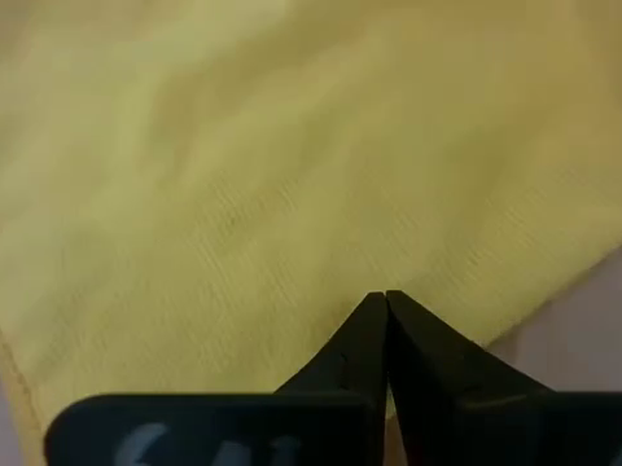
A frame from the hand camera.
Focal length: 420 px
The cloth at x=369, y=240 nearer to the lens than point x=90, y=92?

yes

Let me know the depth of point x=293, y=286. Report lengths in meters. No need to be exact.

approx. 0.11 m

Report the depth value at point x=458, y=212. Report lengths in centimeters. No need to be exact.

approx. 12 cm

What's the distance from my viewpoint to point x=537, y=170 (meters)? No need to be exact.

approx. 0.12 m

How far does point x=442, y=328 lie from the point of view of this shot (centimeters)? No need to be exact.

approx. 8 cm

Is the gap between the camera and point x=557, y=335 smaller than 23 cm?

yes

